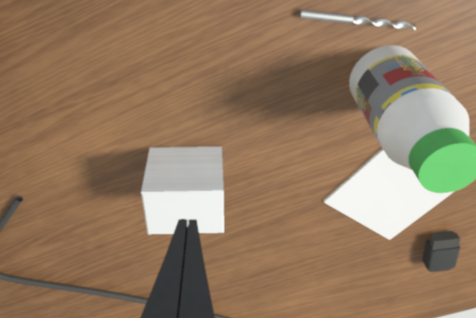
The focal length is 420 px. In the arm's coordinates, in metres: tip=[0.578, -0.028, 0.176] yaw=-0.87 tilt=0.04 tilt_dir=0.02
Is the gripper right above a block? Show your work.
Block: pixel (183, 188)
Spot straight below the gripper: (198, 44)
Offset right in the picture ≈ -0.011 m
Offset up in the picture ≈ -0.076 m
Picture right, in the arm's axes = (cos(yaw), sin(yaw)) = (cos(-0.87), sin(-0.87)) = (0.645, -0.764)
Picture up, in the arm's axes = (-sin(yaw), cos(yaw)) = (0.764, 0.645)
Move = offset right × picture right + offset up × picture up = -0.011 × (0.645, -0.764) + (-0.076) × (0.764, 0.645) = (-0.065, -0.041) m
Target = tip + move = (0.578, -0.028) + (-0.065, -0.041) = (0.513, -0.069) m
Length of the move = √((-0.065)² + (-0.041)²) = 0.077 m
Lined up (within 0.02 m)? 0.077 ≥ 0.02, so no
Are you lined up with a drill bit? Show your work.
Drill bit: pixel (352, 19)
Spot straight below the gripper: (198, 44)
Offset right in the picture ≈ 0.091 m
Offset up in the picture ≈ 0.016 m
Picture right, in the arm's axes = (cos(yaw), sin(yaw)) = (cos(-0.87), sin(-0.87)) = (0.645, -0.764)
Picture up, in the arm's axes = (-sin(yaw), cos(yaw)) = (0.764, 0.645)
Move = offset right × picture right + offset up × picture up = 0.091 × (0.645, -0.764) + 0.016 × (0.764, 0.645) = (0.071, -0.059) m
Target = tip + move = (0.578, -0.028) + (0.071, -0.059) = (0.649, -0.087) m
Length of the move = √(0.071² + (-0.059)²) = 0.092 m
Lined up (within 0.02 m)? 0.092 ≥ 0.02, so no
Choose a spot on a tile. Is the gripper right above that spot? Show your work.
Tile: pixel (383, 196)
Spot straight below the gripper: (198, 44)
Offset right in the picture ≈ 0.143 m
Offset up in the picture ≈ -0.125 m
Picture right, in the arm's axes = (cos(yaw), sin(yaw)) = (cos(-0.87), sin(-0.87)) = (0.645, -0.764)
Picture up, in the arm's axes = (-sin(yaw), cos(yaw)) = (0.764, 0.645)
Move = offset right × picture right + offset up × picture up = 0.143 × (0.645, -0.764) + (-0.125) × (0.764, 0.645) = (-0.003, -0.190) m
Target = tip + move = (0.578, -0.028) + (-0.003, -0.190) = (0.575, -0.218) m
Length of the move = √((-0.003)² + (-0.190)²) = 0.190 m
Lined up (within 0.02 m)? 0.190 ≥ 0.02, so no
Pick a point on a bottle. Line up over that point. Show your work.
Bottle: pixel (416, 119)
Spot straight below the gripper: (198, 44)
Offset right in the picture ≈ 0.109 m
Offset up in the picture ≈ -0.009 m
Picture right, in the arm's axes = (cos(yaw), sin(yaw)) = (cos(-0.87), sin(-0.87)) = (0.645, -0.764)
Picture up, in the arm's axes = (-sin(yaw), cos(yaw)) = (0.764, 0.645)
Move = offset right × picture right + offset up × picture up = 0.109 × (0.645, -0.764) + (-0.009) × (0.764, 0.645) = (0.063, -0.089) m
Target = tip + move = (0.578, -0.028) + (0.063, -0.089) = (0.641, -0.117) m
Length of the move = √(0.063² + (-0.089)²) = 0.109 m
Lined up before the move (within 0.02 m)? 0.109 ≥ 0.02, so no
